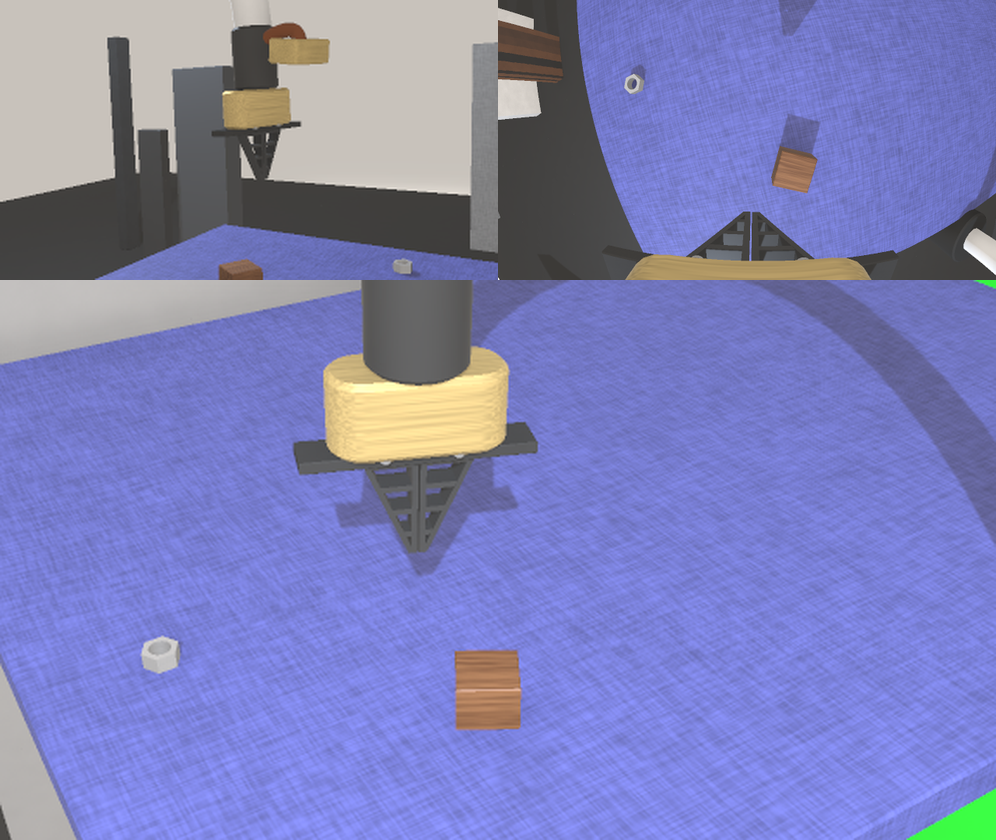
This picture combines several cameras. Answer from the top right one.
Prompt: Need the farther of the surface at (952, 131) and the surface at (548, 109) from the camera.
Response: The surface at (548, 109).

Prompt: Determine whether the nut at pixel (629, 84) is positioned at a distance of less than 10 cm from the camera. Yes or no?
Response: No.

Prompt: What's the depth of the block at pixel (793, 170) in this frame? No need to be exact.
Response: 21 cm.

Prompt: What depth would a depth sensor at the camera report for the surface at (799, 89)? No need to be exact.
Response: 23 cm.

Prompt: is the surface at (779, 57) further away than 10 cm from cam
Yes or no?
Response: Yes.

